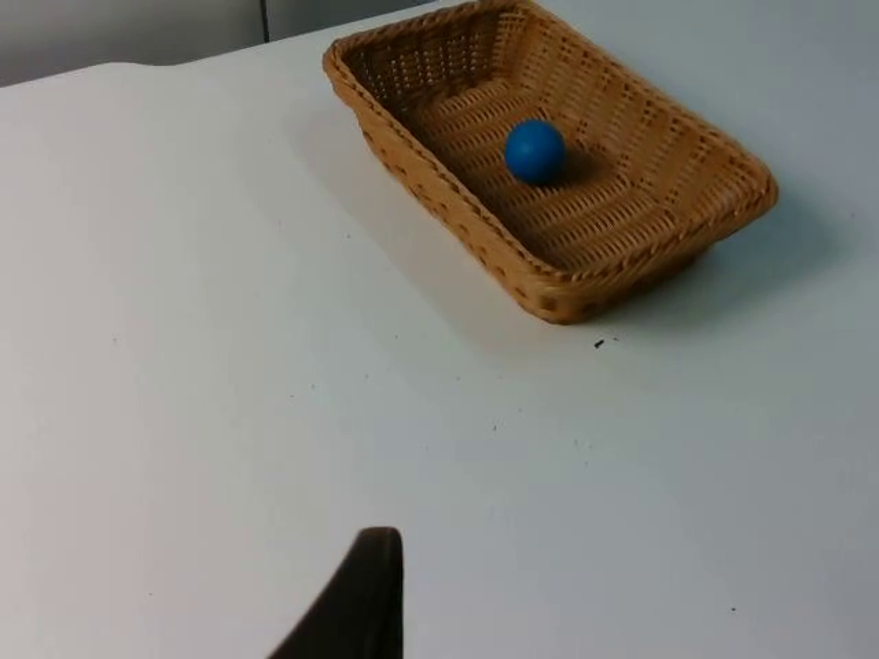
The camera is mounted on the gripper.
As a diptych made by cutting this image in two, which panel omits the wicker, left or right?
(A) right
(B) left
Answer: (B)
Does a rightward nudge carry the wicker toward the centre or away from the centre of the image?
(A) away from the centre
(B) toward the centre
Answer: (A)
